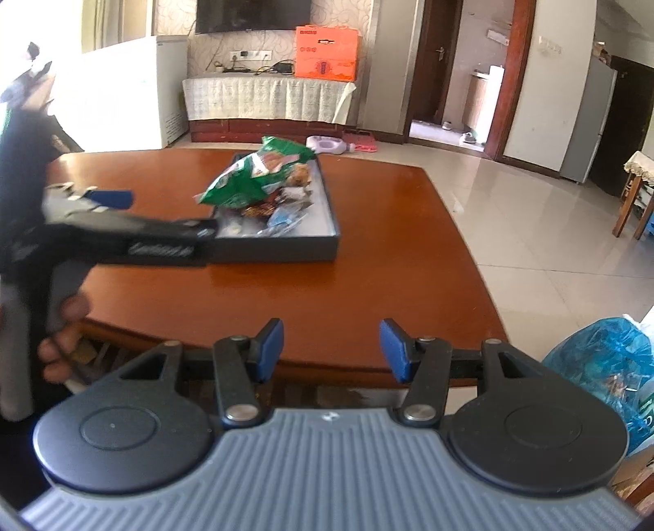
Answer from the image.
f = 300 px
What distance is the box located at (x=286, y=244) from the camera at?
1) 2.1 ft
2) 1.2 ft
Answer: 2
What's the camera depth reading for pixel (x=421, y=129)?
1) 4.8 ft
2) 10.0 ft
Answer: 2
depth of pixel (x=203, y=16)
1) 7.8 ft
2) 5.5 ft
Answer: 2
